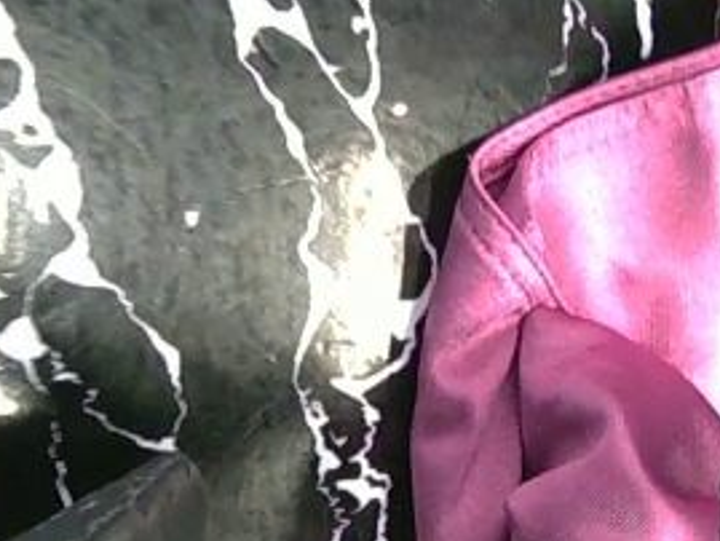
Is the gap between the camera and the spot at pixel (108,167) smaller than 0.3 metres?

Yep

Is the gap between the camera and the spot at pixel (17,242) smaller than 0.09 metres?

Nope

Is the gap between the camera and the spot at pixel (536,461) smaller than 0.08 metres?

Nope

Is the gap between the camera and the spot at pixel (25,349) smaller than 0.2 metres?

Yep

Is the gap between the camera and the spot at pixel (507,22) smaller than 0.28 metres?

Yep

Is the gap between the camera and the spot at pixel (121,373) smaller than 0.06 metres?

Nope

